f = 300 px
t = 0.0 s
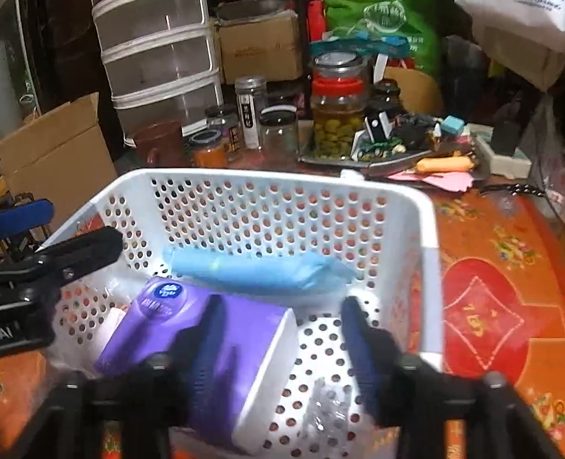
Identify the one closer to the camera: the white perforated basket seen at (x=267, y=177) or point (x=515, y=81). The white perforated basket seen at (x=267, y=177).
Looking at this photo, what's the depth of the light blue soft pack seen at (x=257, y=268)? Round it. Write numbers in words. Twenty-four centimetres.
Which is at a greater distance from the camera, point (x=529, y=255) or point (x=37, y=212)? Point (x=529, y=255).
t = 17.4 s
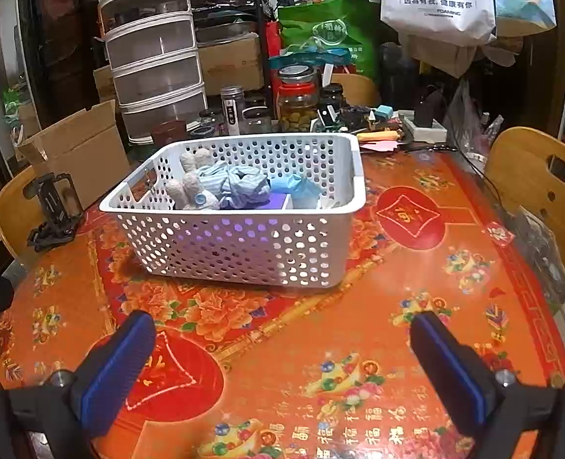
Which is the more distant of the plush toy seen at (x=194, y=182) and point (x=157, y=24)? Point (x=157, y=24).
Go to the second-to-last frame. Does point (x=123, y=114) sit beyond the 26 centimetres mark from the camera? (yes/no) Yes.
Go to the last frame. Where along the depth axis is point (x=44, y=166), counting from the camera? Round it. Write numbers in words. Forty-seven centimetres.
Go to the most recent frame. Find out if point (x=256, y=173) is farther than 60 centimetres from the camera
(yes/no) No.
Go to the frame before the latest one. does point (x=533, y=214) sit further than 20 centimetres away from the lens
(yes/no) Yes.
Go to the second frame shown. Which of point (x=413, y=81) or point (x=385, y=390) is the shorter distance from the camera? Point (x=385, y=390).
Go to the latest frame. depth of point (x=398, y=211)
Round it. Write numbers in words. Forty-six centimetres.
